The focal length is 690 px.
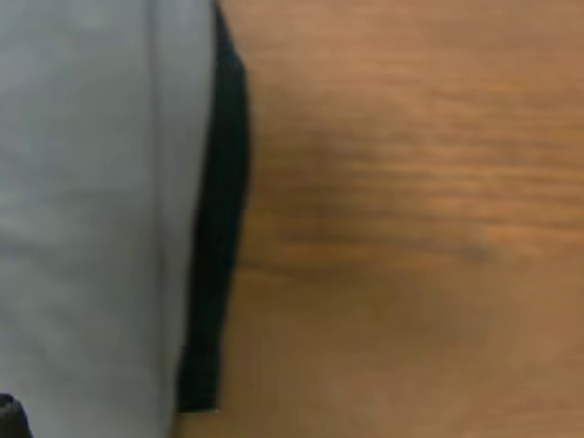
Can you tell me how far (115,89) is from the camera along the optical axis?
1.114 feet

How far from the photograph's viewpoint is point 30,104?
0.338 m

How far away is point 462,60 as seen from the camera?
398 mm

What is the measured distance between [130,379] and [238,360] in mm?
53

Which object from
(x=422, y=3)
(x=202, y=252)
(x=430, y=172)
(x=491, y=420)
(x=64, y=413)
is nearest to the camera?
(x=64, y=413)

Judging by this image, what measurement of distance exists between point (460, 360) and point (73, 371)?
0.560 ft

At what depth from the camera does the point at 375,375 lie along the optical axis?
32.0cm

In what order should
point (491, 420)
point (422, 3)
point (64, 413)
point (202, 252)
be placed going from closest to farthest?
point (64, 413)
point (491, 420)
point (202, 252)
point (422, 3)

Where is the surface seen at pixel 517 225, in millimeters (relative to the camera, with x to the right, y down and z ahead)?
(119, 3, 352)

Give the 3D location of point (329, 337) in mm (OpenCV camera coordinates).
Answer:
(18, 56, 328)

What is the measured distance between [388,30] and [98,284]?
0.739 feet

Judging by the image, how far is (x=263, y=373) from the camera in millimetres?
320

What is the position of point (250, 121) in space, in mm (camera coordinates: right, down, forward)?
(-22, -53, 378)

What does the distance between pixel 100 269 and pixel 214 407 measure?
7.8 cm

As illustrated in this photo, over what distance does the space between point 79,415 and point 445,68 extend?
0.265 metres

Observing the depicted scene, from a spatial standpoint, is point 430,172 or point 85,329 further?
point 430,172

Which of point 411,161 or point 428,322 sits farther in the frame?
point 411,161

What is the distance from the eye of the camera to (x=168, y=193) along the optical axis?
12.54 inches

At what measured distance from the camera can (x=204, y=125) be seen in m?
0.337

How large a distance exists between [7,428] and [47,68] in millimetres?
281

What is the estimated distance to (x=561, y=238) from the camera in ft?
1.147

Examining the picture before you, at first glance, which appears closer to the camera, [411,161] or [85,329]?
[85,329]

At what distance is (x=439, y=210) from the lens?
1.168 ft
